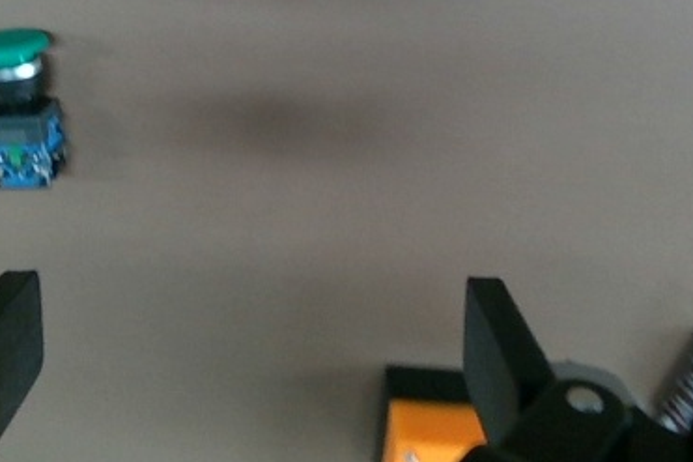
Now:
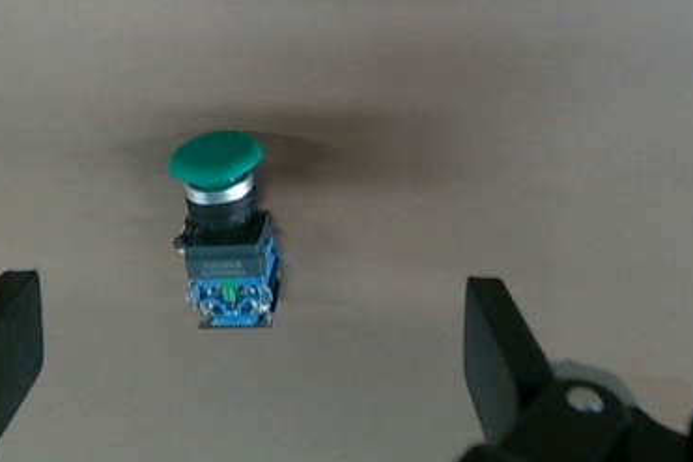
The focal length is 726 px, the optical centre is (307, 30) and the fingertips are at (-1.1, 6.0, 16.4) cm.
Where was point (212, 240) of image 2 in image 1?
[3, 113]
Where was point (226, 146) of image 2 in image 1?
[19, 35]
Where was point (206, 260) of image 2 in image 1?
out of view
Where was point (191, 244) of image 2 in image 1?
out of view
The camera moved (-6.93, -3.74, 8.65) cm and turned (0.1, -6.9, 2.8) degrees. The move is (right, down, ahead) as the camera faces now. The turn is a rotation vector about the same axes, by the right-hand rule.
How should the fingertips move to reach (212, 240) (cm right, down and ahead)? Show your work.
Match in image 1: (3, 113)
Lens distortion: small
Corrected for the turn = (3, 113) rotated by (-0.1, 6.9, -2.8) degrees = (105, 123)
Parallax in y = 123 - 240 = -117 px
Pixels from centre = 123 - 30 = 93 px
Depth = (focal length × move down - pixels from centre × move ahead) / parallax = (726 × (-3.74) - 93 × 8.65) / (-117) = (-2715.24 - 804.45) / (-117) = -3519.69 / (-117) = 30.1 cm
Right of the camera = (x - centre x) × depth / focal length = (212 - 307) × 30.1 / 726 = -3.9 cm
Down from the camera = (y - centre y) × depth / focal length = (240 - 30) × 30.1 / 726 = 8.7 cm
Offset = (right, down, depth) - fingertips = (-3.9, 8.7, 30.1) - (-1.1, 6.0, 16.4) = (-2.8, 2.7, 13.7) cm
Is that point where the fingertips would close? no
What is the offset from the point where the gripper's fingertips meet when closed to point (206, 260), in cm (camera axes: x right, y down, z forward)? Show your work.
Match in image 1: out of view, so can't triangulate
Depth by eye ≈ 29.6 cm
Right of the camera = (x - centre x) × depth / focal length = (206 - 307) × 29.6 / 726 = -4.1 cm
Down from the camera = (y - centre y) × depth / focal length = (260 - 30) × 29.6 / 726 = 9.4 cm
Offset = (right, down, depth) - fingertips = (-4.1, 9.4, 29.6) - (-1.1, 6.0, 16.4) = (-3.0, 3.4, 13.2) cm
Is that point where the fingertips would close? no
